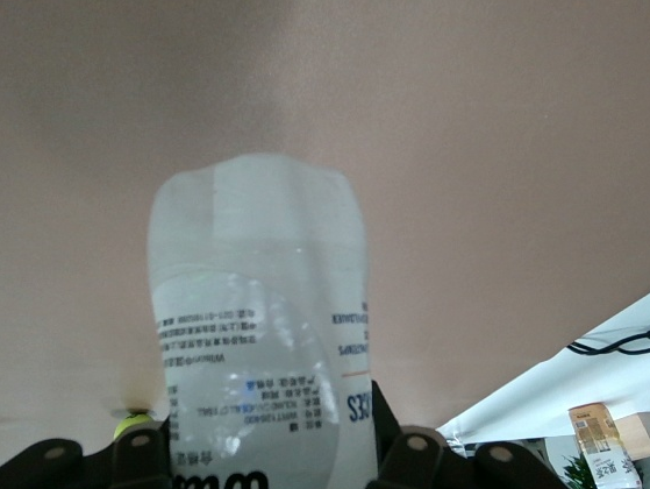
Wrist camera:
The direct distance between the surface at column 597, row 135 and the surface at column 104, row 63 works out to 29.4 centimetres.
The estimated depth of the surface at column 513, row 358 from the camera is 66.9 centimetres.
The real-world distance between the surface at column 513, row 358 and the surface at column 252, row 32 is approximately 61.5 centimetres.
